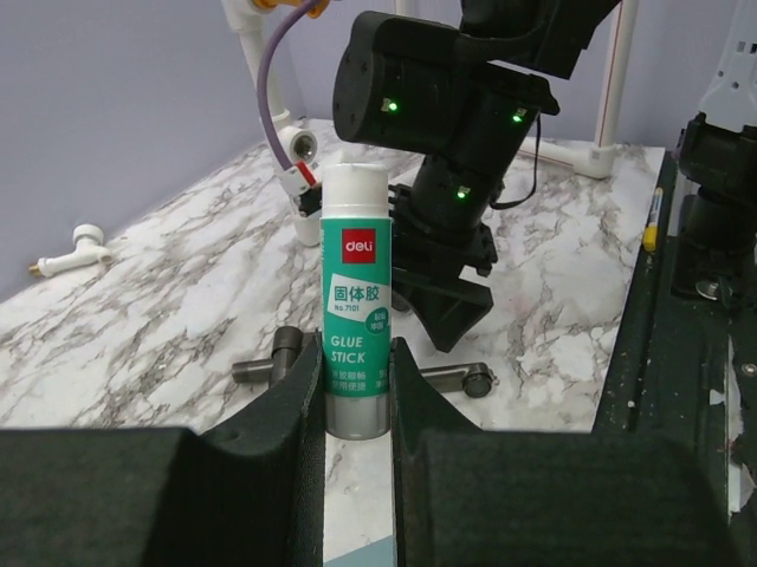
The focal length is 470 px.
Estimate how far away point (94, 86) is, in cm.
65.7
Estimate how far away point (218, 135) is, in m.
0.868
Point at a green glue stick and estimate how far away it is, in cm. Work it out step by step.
Pixel: (356, 225)
Opposite edges: (356, 164), (356, 440)
Span in pixels = 440 - 164 = 276 px
True span ~ 7.3 cm
Distance from the camera = focal length * true span / span in pixels = 470 * 7.3 / 276 = 12.4 cm
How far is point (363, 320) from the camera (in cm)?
12.2
